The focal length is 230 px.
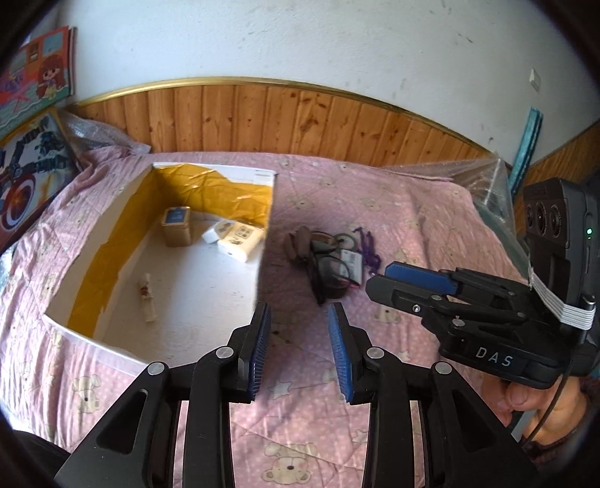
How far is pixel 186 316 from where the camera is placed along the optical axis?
28.3 centimetres

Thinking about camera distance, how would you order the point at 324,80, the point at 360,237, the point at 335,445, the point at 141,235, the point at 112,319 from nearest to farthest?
the point at 335,445 < the point at 112,319 < the point at 141,235 < the point at 360,237 < the point at 324,80

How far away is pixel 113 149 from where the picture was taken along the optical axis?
504mm

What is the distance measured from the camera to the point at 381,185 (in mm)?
644

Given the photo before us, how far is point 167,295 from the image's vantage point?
0.973 ft

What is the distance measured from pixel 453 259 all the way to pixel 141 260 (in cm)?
65.3

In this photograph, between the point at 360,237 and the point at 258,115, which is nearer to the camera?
the point at 360,237

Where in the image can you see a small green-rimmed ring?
(345, 240)

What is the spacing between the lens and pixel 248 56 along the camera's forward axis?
44.9 cm

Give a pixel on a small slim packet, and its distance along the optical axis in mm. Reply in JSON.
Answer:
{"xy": [147, 297], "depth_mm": 280}

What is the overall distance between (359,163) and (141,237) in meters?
0.671

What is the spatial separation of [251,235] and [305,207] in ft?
0.547

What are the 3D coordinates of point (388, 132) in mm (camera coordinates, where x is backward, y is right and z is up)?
(-639, 295, 376)

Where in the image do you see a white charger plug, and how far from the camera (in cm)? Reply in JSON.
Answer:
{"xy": [212, 235], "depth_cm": 35.7}

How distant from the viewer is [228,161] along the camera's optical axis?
1.939ft

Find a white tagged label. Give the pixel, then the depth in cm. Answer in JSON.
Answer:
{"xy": [353, 263], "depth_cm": 38.8}

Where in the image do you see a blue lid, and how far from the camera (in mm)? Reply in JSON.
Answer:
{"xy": [177, 214], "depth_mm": 347}

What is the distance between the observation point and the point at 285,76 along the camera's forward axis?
19.92 inches

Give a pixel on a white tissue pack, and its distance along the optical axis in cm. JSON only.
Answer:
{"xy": [240, 240], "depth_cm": 36.2}

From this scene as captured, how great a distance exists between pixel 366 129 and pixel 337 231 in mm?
402

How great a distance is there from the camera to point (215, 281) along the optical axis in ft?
1.087

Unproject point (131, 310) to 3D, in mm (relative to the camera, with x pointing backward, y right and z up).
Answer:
(-265, -240, -89)

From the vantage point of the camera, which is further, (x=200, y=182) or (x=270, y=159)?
(x=270, y=159)
